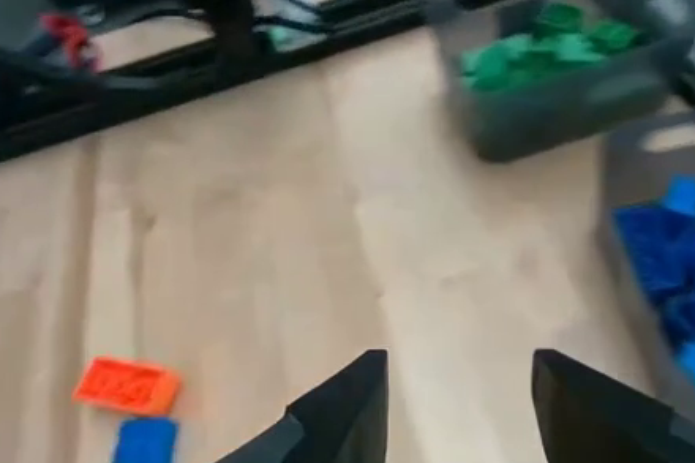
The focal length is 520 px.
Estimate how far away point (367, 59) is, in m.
0.540
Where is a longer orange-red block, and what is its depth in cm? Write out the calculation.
Position in the image: (133, 387)
Edges: (121, 409), (132, 362)
Size in the image = √((132 - 121)² + (409 - 362)²) = 48 px
Physical size ≈ 3.3 cm
Distance from the camera = focal length · physical size / size in the image = 520 · 3.3 / 48 = 35.8 cm
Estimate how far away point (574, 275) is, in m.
0.373
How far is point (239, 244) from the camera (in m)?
0.434
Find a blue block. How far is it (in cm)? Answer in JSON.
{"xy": [147, 438], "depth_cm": 33.7}
